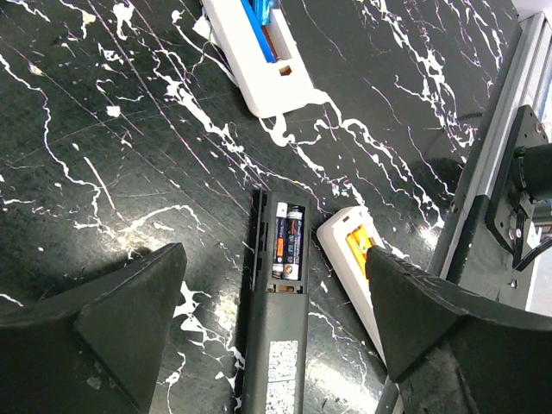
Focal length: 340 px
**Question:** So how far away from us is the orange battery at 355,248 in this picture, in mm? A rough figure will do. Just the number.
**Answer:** 224

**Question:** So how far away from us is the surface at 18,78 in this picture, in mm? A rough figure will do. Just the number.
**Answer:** 152

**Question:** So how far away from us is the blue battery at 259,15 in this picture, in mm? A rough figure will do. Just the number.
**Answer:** 201

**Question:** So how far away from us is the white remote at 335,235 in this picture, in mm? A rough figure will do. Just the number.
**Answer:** 215

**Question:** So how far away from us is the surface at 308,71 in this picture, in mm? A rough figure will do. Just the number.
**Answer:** 246

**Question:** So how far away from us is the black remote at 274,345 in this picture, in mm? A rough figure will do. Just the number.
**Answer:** 190

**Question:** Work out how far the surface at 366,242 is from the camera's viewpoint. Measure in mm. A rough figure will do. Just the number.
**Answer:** 230

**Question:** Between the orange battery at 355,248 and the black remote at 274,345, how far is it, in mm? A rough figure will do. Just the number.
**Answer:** 81

